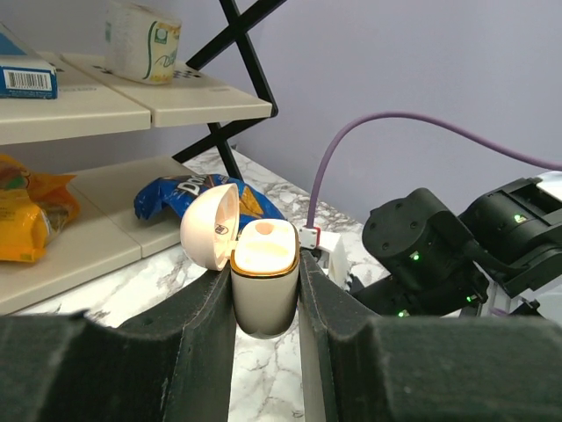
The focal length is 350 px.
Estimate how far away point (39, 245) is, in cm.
41.7
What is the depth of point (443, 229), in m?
0.260
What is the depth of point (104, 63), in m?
0.516
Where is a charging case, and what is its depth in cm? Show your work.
Location: (262, 257)
Edges: (204, 193), (294, 313)
Size in the image = √((294 − 204)² + (313 − 193)²) = 150 px
Real size ≈ 5.1 cm
Depth = focal length × real size / size in the image = 350 × 5.1 / 150 = 11.9 cm
